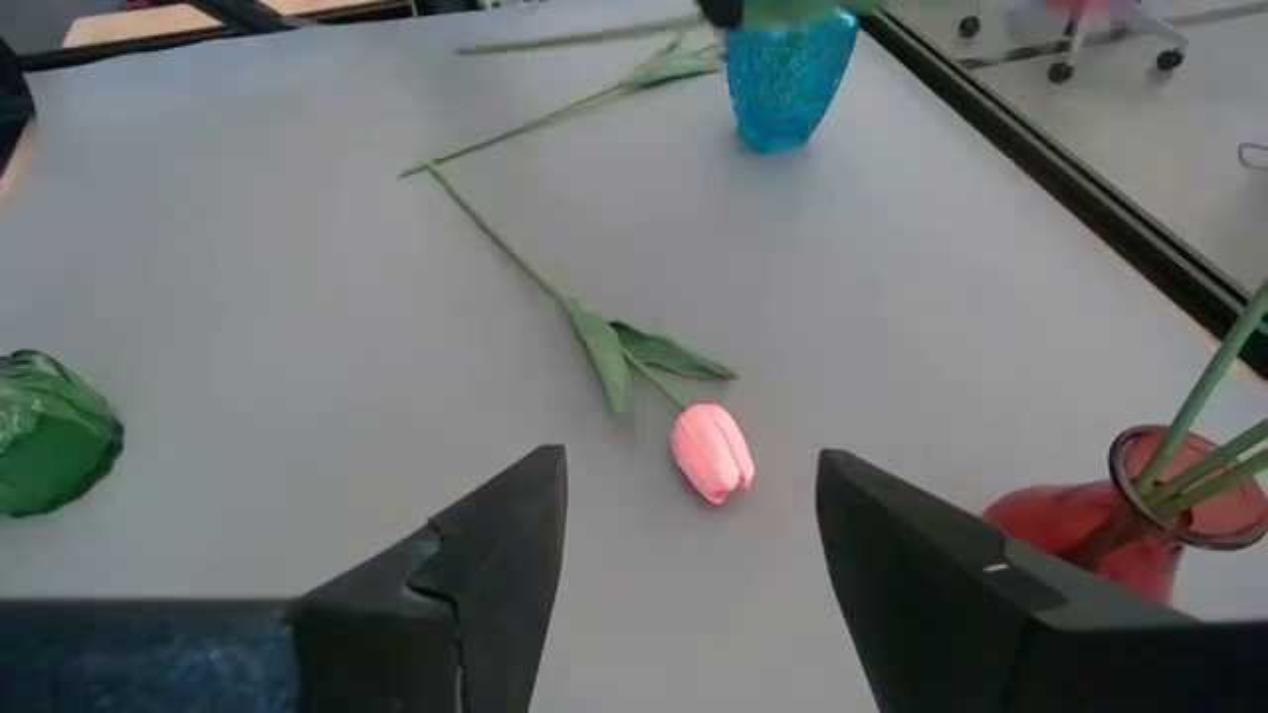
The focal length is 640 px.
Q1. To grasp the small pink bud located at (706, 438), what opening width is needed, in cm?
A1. 3 centimeters

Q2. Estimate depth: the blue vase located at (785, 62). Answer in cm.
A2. 40 centimeters

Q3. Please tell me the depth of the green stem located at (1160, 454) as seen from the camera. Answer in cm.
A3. 21 centimeters

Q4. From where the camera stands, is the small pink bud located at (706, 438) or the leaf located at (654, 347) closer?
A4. The small pink bud

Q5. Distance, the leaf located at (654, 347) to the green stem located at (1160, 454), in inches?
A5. 9 inches

